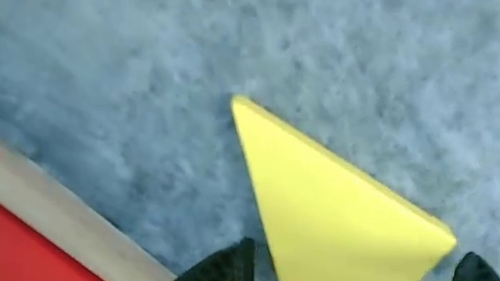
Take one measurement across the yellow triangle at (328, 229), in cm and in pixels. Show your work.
Physical size ≈ 4.0 cm
Endpoints: (269, 245), (414, 206)
Size in pixels = sqrt((414 - 269)^2 + (245 - 206)^2) = 150 px
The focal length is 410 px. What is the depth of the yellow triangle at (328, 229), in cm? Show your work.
Depth = focal length * physical size / size in pixels = 410 * 4.0 / 150 = 10.9 cm
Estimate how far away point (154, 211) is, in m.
0.115
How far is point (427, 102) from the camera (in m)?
0.101
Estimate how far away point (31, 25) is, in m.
0.096
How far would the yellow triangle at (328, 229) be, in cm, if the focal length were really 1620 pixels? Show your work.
Depth = focal length * physical size / size in pixels = 1620 * 4.0 / 150 = 43.2 cm
